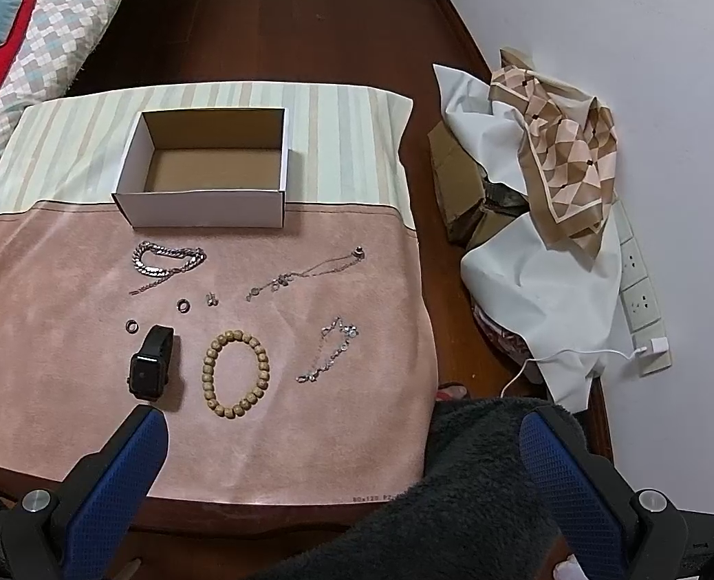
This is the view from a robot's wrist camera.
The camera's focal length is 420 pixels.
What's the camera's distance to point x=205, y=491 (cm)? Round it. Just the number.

35

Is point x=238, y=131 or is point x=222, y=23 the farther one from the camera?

point x=222, y=23

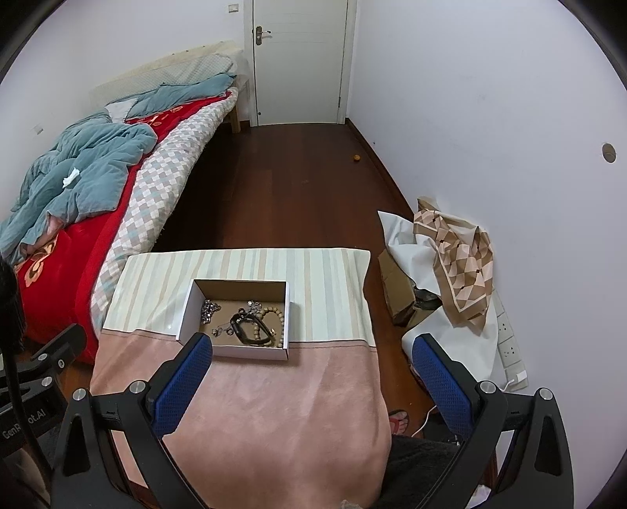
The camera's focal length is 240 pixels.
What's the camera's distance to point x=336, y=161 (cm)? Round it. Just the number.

166

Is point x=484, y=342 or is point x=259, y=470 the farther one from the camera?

point x=484, y=342

